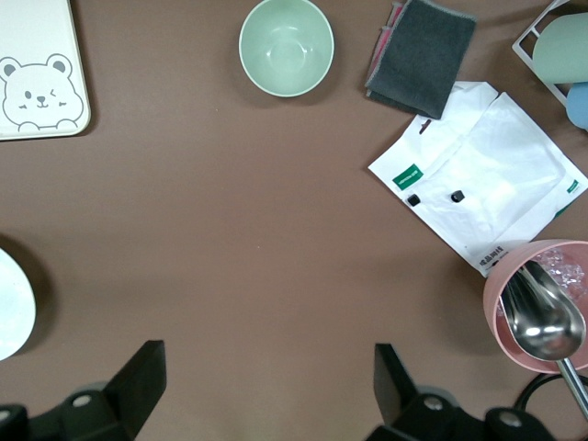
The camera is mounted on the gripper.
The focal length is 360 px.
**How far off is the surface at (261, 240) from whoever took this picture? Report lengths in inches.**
I'd estimate 21.9 inches.

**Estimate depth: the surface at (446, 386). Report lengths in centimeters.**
61.6 centimeters or so.

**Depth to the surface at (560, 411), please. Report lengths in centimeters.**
The camera is 62.7 centimeters from the surface at (560, 411).

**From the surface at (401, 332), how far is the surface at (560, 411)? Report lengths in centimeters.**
Estimated: 33.2 centimeters.

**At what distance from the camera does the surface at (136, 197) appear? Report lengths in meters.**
Depth: 0.541 meters.

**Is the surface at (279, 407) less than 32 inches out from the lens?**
Yep

